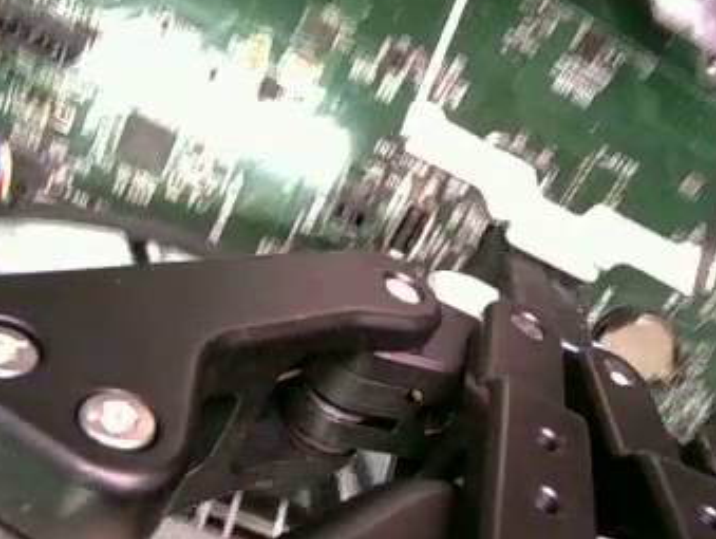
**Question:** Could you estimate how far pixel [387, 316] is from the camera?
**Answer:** Roughly 11 centimeters

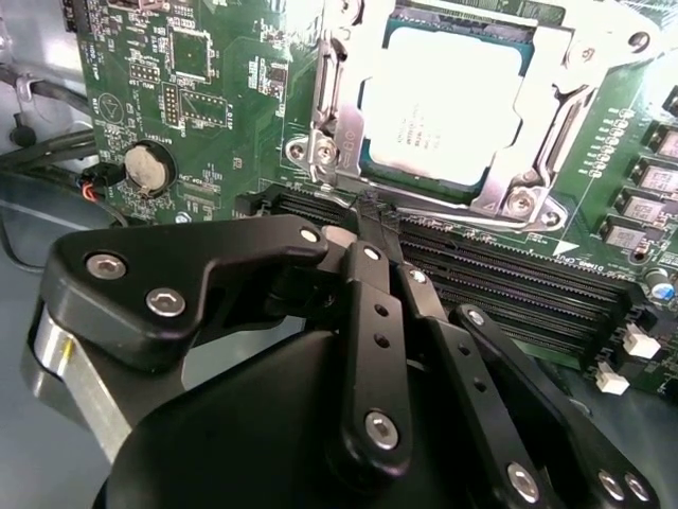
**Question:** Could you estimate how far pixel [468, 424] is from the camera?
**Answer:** Roughly 7 centimeters

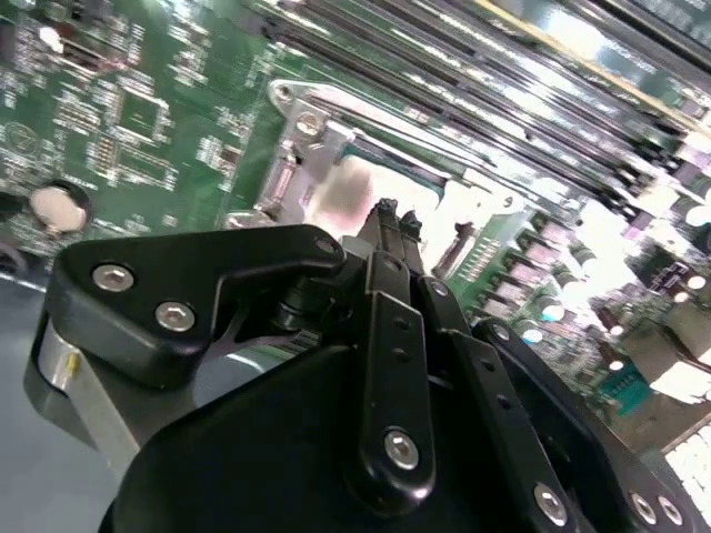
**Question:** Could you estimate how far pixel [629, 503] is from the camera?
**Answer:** Roughly 8 centimeters

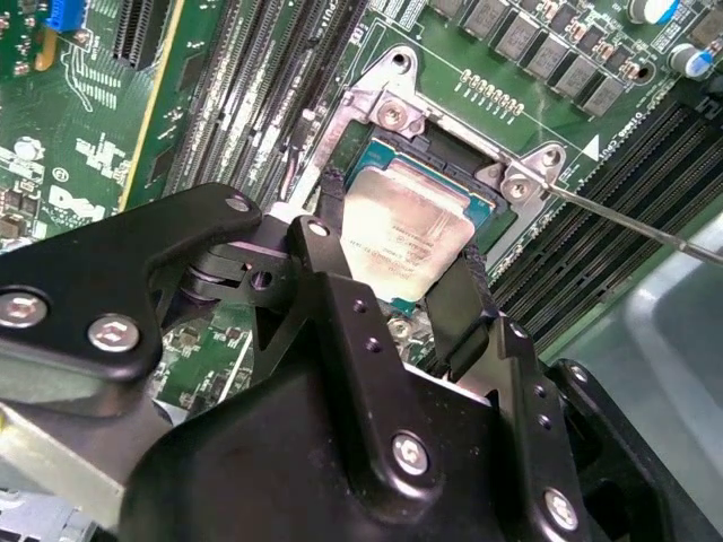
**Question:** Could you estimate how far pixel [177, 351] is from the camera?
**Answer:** Roughly 20 centimeters

